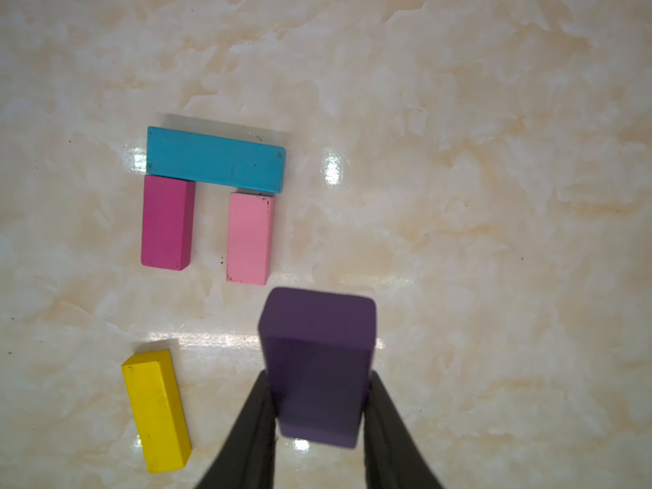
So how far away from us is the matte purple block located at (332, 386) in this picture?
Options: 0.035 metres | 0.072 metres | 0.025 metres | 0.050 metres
0.072 metres
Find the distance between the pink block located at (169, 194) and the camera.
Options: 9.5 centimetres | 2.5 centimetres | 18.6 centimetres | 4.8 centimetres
18.6 centimetres
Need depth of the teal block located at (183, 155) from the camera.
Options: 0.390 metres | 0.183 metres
0.183 metres
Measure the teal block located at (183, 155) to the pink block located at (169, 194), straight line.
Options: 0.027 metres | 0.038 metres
0.027 metres
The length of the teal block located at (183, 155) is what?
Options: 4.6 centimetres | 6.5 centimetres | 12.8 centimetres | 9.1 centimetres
9.1 centimetres
